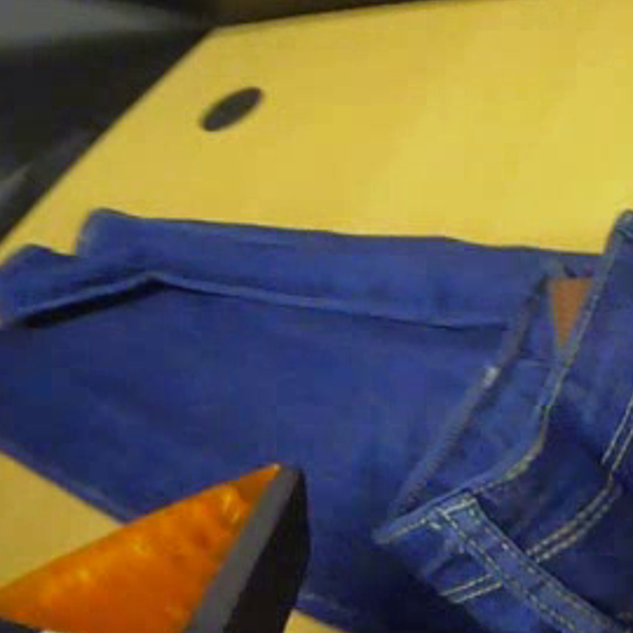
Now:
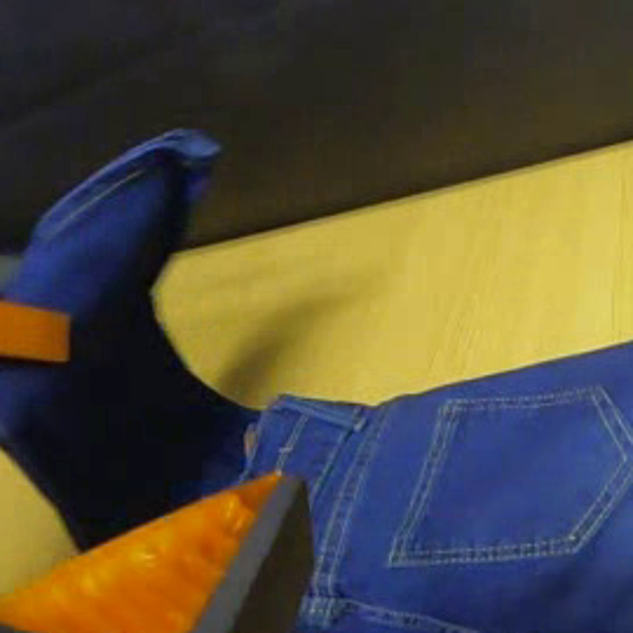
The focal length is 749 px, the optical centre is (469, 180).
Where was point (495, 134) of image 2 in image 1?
out of view
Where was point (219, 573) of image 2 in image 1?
on the gripper
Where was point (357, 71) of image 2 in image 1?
out of view
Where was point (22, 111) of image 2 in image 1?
out of view
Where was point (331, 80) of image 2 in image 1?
out of view
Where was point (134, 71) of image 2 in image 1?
out of view
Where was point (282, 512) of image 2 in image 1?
on the gripper
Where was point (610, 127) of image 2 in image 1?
out of view
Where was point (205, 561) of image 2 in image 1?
on the gripper
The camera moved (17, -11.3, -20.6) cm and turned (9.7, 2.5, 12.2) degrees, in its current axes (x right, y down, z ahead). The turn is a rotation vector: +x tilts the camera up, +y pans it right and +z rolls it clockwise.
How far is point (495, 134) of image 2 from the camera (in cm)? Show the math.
Match in image 1: out of view, so can't triangulate
Depth by eye ~ 57.1 cm
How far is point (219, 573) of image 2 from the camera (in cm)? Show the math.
Match in image 1: it moves with the camera, so can't triangulate
Depth by eye ~ 10.2 cm
